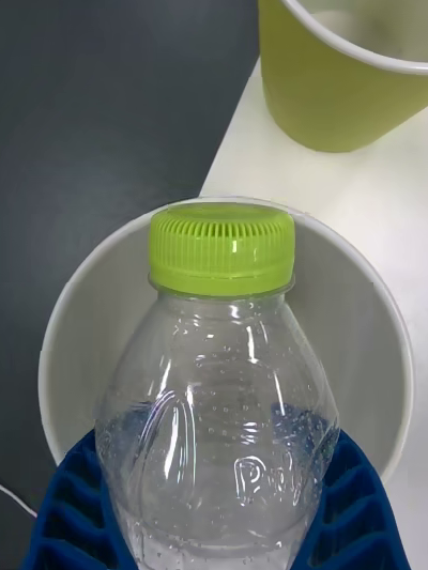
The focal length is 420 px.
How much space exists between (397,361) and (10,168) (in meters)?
0.459

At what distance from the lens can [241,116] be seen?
0.459m

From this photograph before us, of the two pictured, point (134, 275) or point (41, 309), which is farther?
point (41, 309)

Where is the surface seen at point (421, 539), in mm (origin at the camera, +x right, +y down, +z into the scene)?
(225, 277, 451)

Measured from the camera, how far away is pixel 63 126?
0.482m

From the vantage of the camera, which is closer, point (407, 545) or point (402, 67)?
point (402, 67)

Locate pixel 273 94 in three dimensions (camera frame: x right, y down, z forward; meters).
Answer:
(0.056, -0.179, 0.393)

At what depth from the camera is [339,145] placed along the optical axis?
421 mm

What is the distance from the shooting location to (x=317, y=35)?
225 millimetres

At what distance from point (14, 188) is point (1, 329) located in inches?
6.46

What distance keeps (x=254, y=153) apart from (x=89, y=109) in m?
0.195

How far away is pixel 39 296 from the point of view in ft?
1.583

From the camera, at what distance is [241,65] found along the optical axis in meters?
0.462

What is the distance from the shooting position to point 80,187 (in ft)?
1.576

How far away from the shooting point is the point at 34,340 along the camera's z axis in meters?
0.483

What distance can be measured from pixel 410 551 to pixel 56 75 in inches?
26.09

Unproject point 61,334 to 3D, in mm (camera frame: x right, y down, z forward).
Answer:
(-86, 28, 239)

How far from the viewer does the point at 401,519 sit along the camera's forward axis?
1.483 ft

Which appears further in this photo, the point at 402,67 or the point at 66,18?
the point at 66,18

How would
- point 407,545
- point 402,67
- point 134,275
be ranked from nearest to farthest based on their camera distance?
point 402,67 → point 134,275 → point 407,545

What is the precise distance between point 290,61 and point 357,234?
218 millimetres

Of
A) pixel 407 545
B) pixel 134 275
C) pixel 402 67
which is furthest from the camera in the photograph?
pixel 407 545

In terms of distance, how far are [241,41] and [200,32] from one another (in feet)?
0.154
